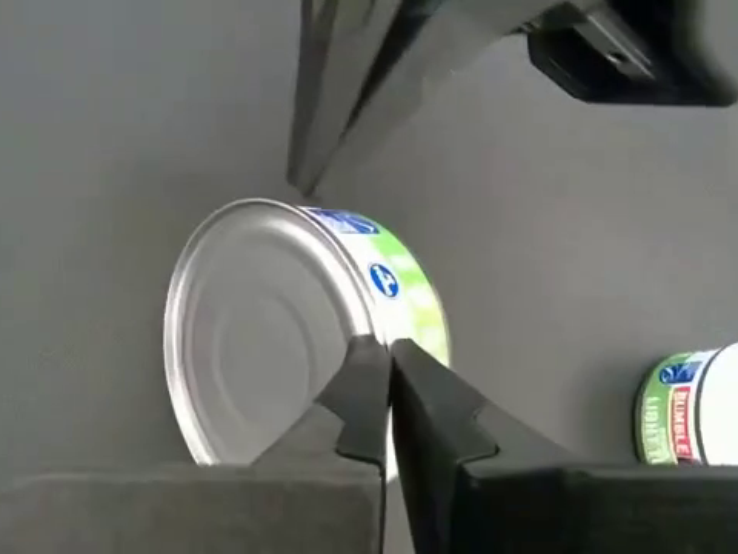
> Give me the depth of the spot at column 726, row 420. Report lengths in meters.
Around 0.20 m.
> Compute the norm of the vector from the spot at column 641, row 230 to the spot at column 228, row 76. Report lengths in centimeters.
Around 21 cm.
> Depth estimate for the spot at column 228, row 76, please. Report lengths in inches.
Around 8 in.
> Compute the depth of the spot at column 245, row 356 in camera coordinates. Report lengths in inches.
Around 5 in.
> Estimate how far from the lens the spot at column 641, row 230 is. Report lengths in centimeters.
Around 26 cm.
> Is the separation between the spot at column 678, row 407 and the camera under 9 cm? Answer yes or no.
No.
